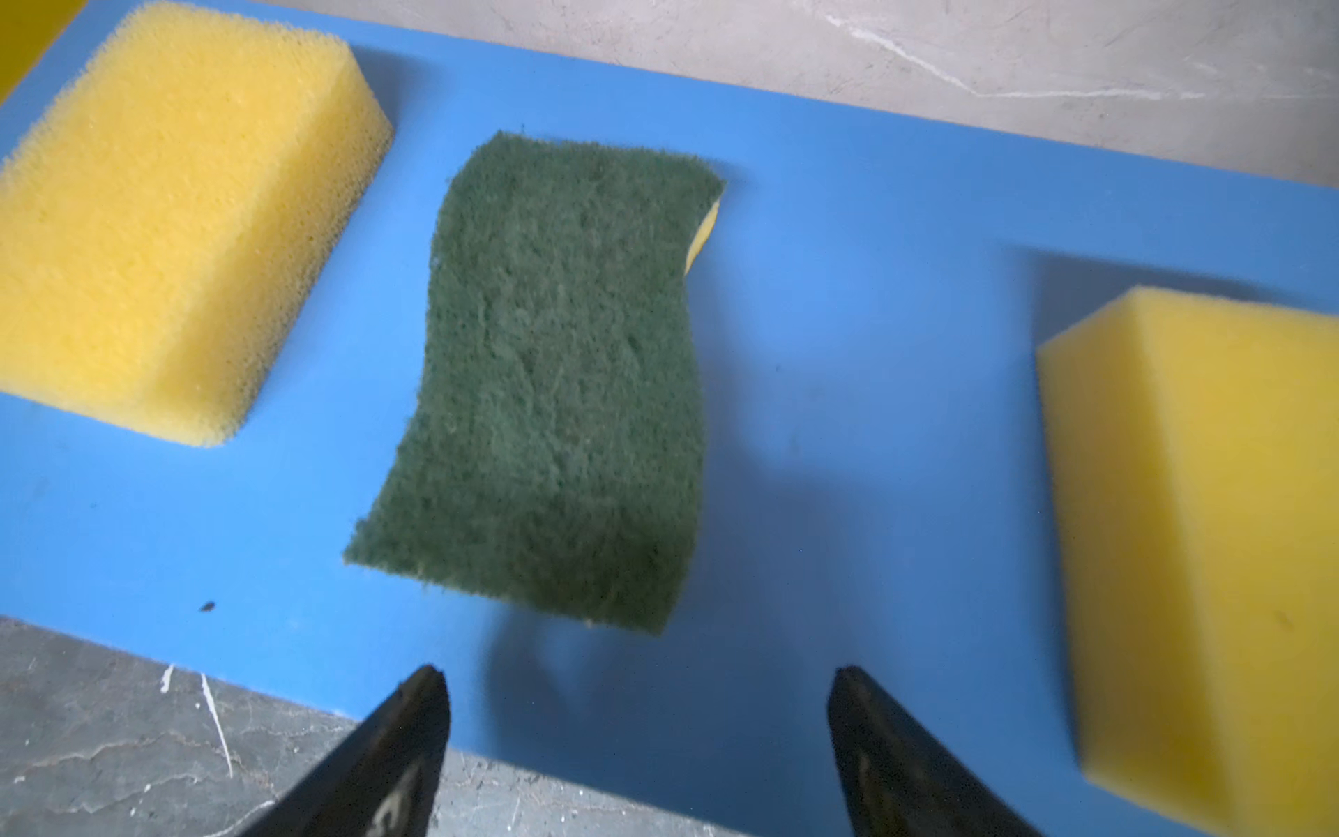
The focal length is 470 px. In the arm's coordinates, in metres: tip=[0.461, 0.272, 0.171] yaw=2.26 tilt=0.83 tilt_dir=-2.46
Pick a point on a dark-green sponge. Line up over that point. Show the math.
Dark-green sponge: pixel (537, 503)
Going straight down, the gripper lands at: (634, 677)
Gap right in the picture ≈ -0.020 m
Gap up in the picture ≈ 0.034 m
Picture right, in the arm's axes = (cos(yaw), sin(yaw)) = (cos(2.26), sin(2.26)) = (-0.636, 0.772)
Picture up, in the arm's axes = (-sin(yaw), cos(yaw)) = (-0.772, -0.636)
Move = gap right · picture right + gap up · picture up = -0.020 · (-0.636, 0.772) + 0.034 · (-0.772, -0.636) = (-0.014, -0.037) m
New position = tip + move = (0.461, 0.272) + (-0.014, -0.037) = (0.447, 0.235) m
Distance to move = √((-0.014)² + (-0.037)²) = 0.040 m
Lined up to begin with (within 0.02 m)? 0.040 ≥ 0.02, so no
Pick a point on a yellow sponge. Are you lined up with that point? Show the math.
Yellow sponge: pixel (183, 181)
Going straight down, the gripper lands at: (634, 677)
Gap right in the picture ≈ -0.114 m
Gap up in the picture ≈ 0.111 m
Picture right, in the arm's axes = (cos(yaw), sin(yaw)) = (cos(2.26), sin(2.26)) = (-0.636, 0.772)
Picture up, in the arm's axes = (-sin(yaw), cos(yaw)) = (-0.772, -0.636)
Move = gap right · picture right + gap up · picture up = -0.114 · (-0.636, 0.772) + 0.111 · (-0.772, -0.636) = (-0.013, -0.159) m
New position = tip + move = (0.461, 0.272) + (-0.013, -0.159) = (0.448, 0.113) m
Distance to move = √((-0.013)² + (-0.159)²) = 0.160 m
Lined up (within 0.02 m)? 0.160 ≥ 0.02, so no
